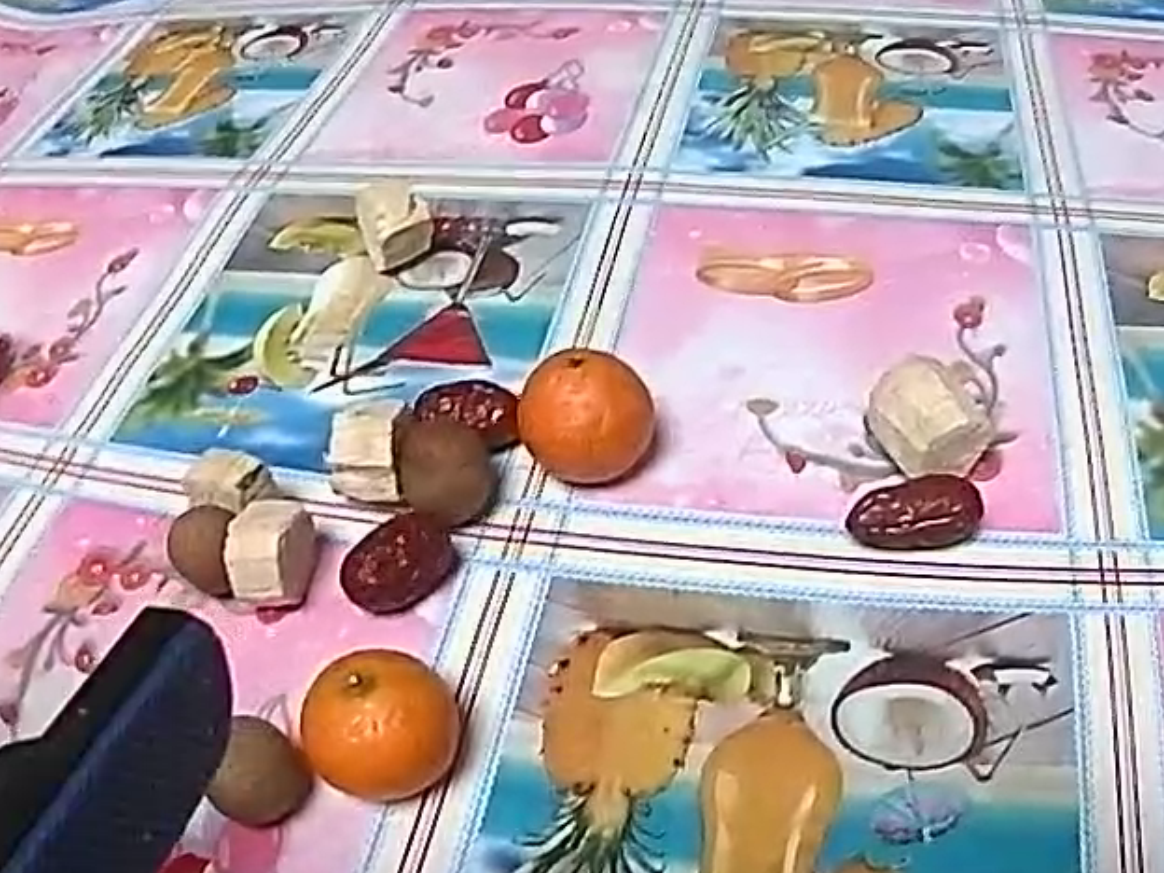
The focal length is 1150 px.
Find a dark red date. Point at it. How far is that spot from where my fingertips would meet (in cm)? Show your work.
Where the fingertips would meet: at (720, 599), depth ≈ 12.9 cm
Dark red date: at (935, 508), depth ≈ 26.8 cm
Forward = object depth - fingertip depth = 26.8 - 12.9 = 13.9 cm
Right of the fingertips ≈ 5.3 cm
Down from the fingertips ≈ 1.7 cm
Straight-line distance = √(forward² + right² + down²) = √(13.9² + 5.3² + 1.7²) = 15.0 cm
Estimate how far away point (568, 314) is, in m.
0.340
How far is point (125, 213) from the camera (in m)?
0.393
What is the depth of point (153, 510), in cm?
28.1
